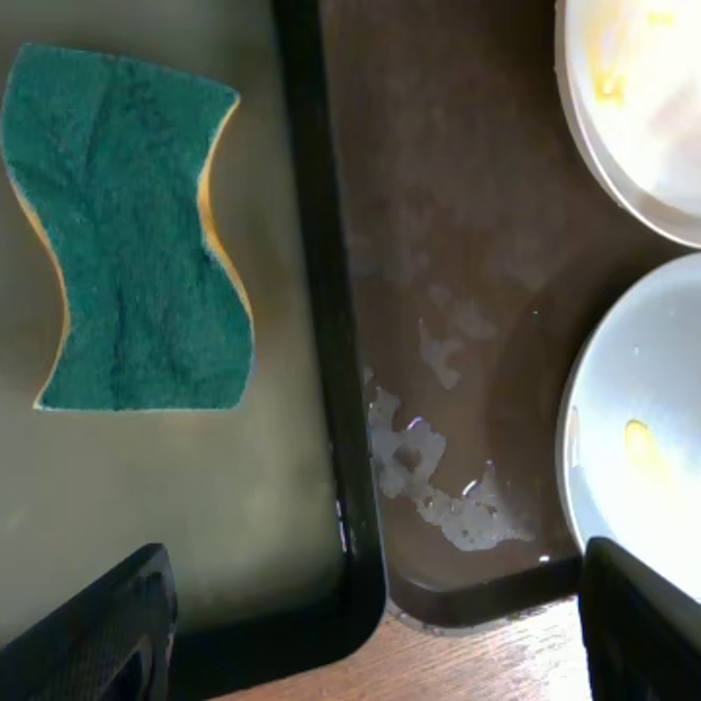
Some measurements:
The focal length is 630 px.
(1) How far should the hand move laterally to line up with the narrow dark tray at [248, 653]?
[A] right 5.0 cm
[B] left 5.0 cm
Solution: [B] left 5.0 cm
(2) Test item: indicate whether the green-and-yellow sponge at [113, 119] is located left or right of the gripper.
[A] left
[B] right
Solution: [A] left
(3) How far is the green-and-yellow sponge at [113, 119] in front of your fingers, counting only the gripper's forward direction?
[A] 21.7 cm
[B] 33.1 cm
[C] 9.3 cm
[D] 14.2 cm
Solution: [D] 14.2 cm
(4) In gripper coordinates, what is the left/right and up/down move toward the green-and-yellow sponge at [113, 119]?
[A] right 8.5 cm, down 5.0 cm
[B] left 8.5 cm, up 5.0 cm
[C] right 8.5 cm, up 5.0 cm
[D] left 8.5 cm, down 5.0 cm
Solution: [B] left 8.5 cm, up 5.0 cm
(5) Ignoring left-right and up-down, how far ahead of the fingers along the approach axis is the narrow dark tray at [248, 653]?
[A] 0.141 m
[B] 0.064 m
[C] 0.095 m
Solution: [C] 0.095 m
